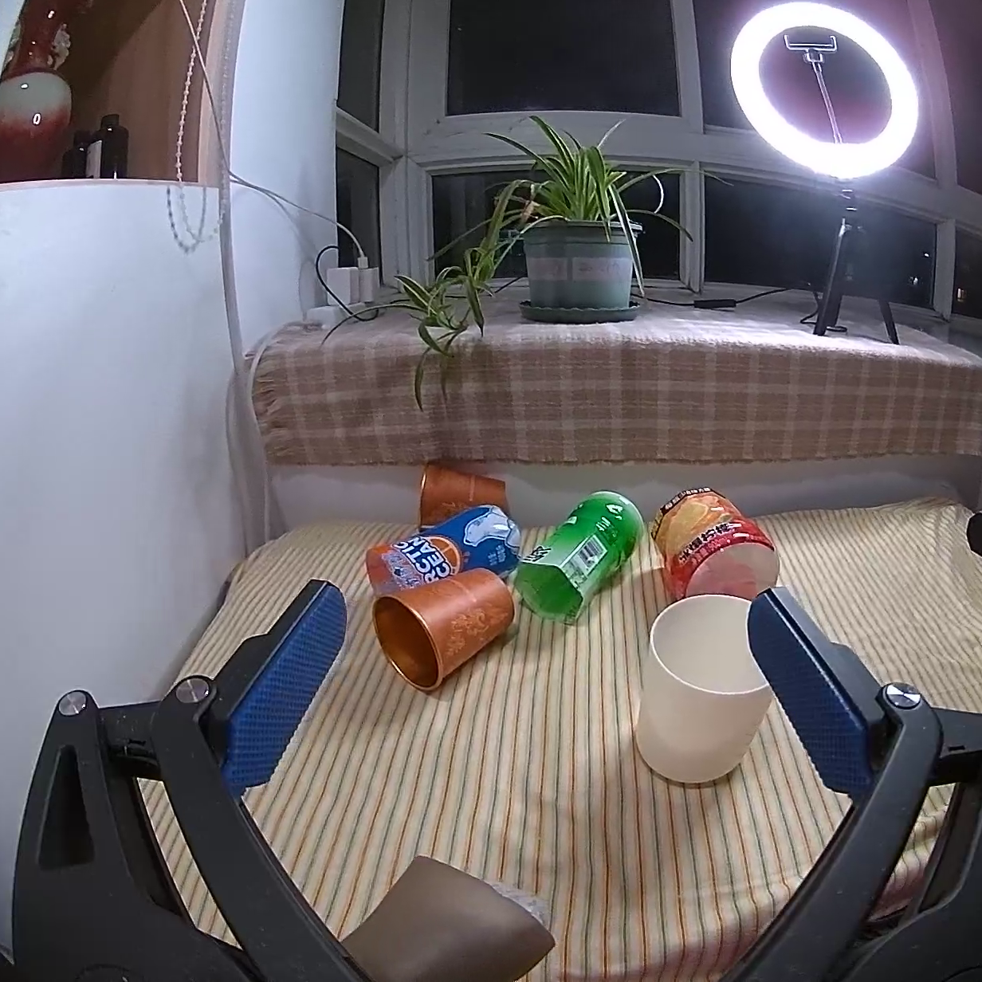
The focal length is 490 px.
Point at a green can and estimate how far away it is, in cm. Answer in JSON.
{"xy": [555, 580], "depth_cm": 35.7}
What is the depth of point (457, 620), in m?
0.304
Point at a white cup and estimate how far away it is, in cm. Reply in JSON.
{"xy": [706, 696], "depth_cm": 19.3}
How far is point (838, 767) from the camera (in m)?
0.058
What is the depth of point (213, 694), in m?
0.061
